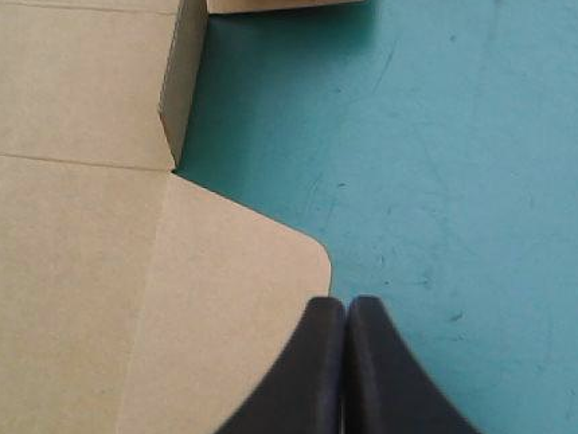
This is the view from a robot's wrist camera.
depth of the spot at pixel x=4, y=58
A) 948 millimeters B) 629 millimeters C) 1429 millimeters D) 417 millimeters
D) 417 millimeters
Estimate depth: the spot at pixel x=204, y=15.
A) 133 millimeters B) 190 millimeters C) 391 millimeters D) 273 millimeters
C) 391 millimeters
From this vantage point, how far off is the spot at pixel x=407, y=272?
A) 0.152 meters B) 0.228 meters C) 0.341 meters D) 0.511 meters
C) 0.341 meters
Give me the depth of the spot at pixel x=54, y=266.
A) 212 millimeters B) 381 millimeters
B) 381 millimeters
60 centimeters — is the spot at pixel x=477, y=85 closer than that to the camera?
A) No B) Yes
B) Yes
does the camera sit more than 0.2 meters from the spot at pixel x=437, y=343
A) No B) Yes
B) Yes
